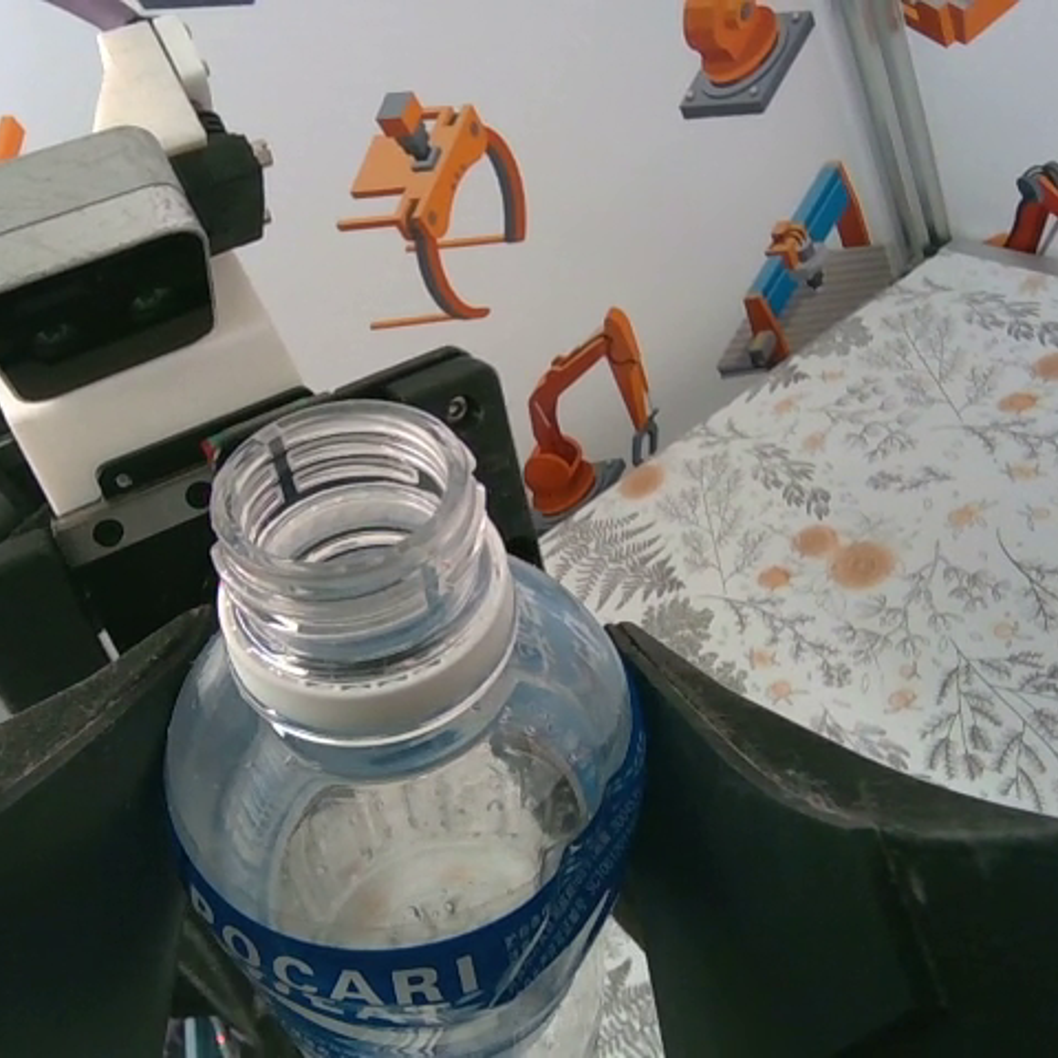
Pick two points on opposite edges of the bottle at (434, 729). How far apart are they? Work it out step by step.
True size ≈ 5.1 cm
Edge pixels: (170, 729), (642, 729)
Size in pixels = 642 − 170 = 472 px
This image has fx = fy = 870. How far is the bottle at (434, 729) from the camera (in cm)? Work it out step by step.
Distance from the camera = focal length × true size / size in pixels = 870 × 5.1 / 472 = 9.4 cm
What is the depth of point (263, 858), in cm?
9.7
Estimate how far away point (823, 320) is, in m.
0.834
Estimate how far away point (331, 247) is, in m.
0.675
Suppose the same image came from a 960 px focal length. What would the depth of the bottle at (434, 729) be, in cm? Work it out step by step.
Distance from the camera = focal length × true size / size in pixels = 960 × 5.1 / 472 = 10.4 cm
